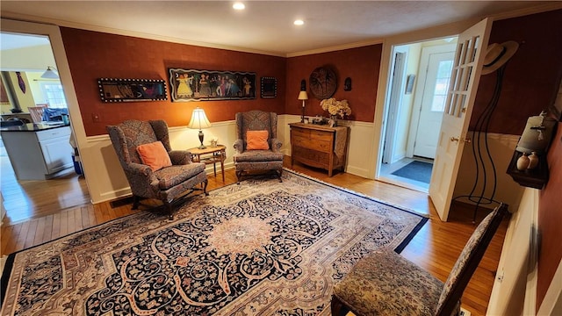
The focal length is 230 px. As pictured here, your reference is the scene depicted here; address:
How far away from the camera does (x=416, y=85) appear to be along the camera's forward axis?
4520 mm

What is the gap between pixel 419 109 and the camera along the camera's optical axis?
4.58 meters

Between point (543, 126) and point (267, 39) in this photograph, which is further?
point (267, 39)

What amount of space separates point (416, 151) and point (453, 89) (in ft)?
8.07

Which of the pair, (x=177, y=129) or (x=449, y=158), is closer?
(x=449, y=158)

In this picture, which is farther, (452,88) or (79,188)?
(79,188)

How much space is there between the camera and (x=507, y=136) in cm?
251

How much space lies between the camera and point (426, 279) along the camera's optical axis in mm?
1263

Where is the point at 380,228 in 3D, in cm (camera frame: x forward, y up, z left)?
(241, -76, -107)

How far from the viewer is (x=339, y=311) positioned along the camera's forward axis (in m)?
1.30

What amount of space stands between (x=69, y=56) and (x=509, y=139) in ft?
16.4

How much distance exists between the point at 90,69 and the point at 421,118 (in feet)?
18.0

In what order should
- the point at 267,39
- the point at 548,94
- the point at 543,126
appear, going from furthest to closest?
the point at 267,39 → the point at 548,94 → the point at 543,126

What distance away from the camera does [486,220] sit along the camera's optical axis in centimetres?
95

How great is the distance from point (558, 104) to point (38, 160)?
257 inches

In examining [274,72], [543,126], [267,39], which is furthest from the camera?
[274,72]

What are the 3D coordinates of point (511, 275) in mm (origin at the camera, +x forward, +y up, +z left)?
(1137, -592, -1164)

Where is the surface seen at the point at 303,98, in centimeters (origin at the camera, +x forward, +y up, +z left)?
(432, 114, -43)

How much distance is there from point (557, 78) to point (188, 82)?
14.2 ft

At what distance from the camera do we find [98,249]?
6.84 ft

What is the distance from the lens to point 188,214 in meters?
2.68

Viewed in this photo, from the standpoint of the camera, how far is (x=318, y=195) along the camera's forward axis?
125 inches

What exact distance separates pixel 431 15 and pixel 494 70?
2.85 feet
